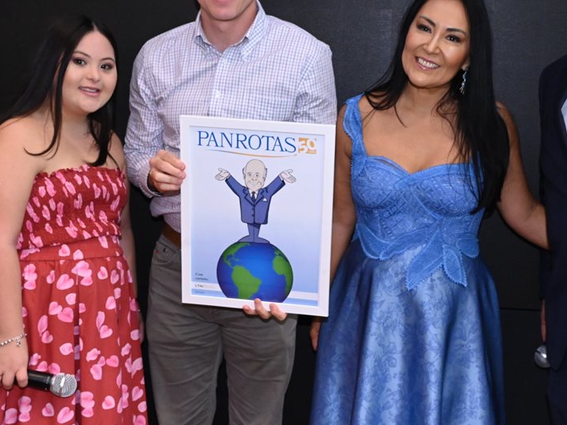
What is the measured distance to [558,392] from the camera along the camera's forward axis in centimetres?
219

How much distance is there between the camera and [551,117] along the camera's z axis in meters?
2.17

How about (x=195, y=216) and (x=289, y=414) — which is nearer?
(x=195, y=216)

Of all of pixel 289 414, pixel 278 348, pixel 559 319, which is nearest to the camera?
pixel 559 319

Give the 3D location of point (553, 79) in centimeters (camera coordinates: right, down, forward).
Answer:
(78, -38, 225)

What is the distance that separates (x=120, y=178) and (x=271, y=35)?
0.64 metres

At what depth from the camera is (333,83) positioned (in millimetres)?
2522

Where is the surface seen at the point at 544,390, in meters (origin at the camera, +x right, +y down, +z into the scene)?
(0.98, 0.67, 2.98)

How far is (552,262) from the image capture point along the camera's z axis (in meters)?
2.18

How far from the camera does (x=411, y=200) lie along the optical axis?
2238mm

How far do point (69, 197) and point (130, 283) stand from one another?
1.28 feet

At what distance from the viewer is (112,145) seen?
7.98ft

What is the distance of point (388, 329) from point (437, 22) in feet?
2.88

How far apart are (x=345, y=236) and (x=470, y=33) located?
2.34 ft

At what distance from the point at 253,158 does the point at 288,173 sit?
10cm

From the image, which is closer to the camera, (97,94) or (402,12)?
(97,94)

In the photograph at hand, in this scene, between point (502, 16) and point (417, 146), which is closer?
point (417, 146)

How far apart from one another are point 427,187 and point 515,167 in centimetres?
34

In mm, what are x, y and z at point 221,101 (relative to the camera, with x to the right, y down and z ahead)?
(-191, -340, 2460)

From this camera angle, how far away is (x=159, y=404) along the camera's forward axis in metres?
2.70

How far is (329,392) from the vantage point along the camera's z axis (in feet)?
7.73

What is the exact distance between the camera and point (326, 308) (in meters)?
2.21

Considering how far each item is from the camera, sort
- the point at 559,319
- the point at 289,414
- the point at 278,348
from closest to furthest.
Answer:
the point at 559,319 < the point at 278,348 < the point at 289,414
